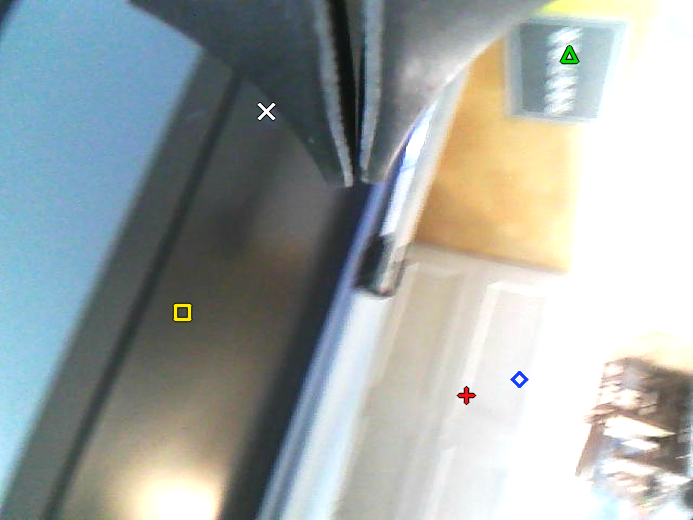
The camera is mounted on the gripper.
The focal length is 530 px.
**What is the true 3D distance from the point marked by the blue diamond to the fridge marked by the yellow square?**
2.38 m or so.

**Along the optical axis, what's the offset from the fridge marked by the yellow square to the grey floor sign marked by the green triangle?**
Something like 0.73 m.

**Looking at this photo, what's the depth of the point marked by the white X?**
Somewhere near 0.82 m.

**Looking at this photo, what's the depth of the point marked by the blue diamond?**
It's 2.81 m away.

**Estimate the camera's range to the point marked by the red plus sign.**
Around 2.86 m.

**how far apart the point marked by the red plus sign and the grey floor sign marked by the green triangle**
Somewhere around 1.85 m.

